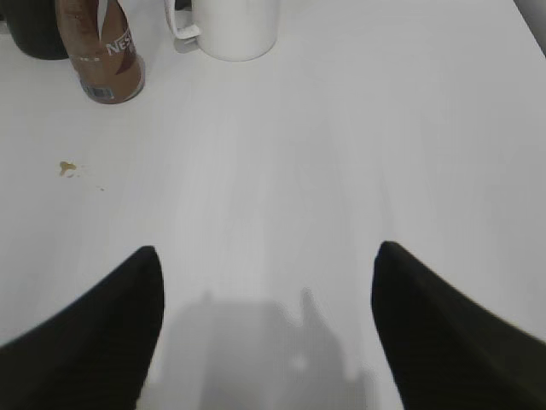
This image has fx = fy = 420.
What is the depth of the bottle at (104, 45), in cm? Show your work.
Actual span ≈ 5.1 cm
Endpoints: (70, 58), (130, 36)
Span in the image = √((130 − 70)² + (58 − 36)²) = 64 px
Distance from the camera = focal length × actual span / span in the image = 420 × 5.1 / 64 = 33.5 cm
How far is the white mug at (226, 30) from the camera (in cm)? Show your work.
Actual span ≈ 10.6 cm
Endpoints: (171, 30), (277, 30)
Span in the image = 277 − 171 = 106 px
Distance from the camera = focal length × actual span / span in the image = 420 × 10.6 / 106 = 42.0 cm
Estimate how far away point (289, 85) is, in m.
0.400
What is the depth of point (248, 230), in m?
0.307
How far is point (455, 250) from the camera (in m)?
0.301
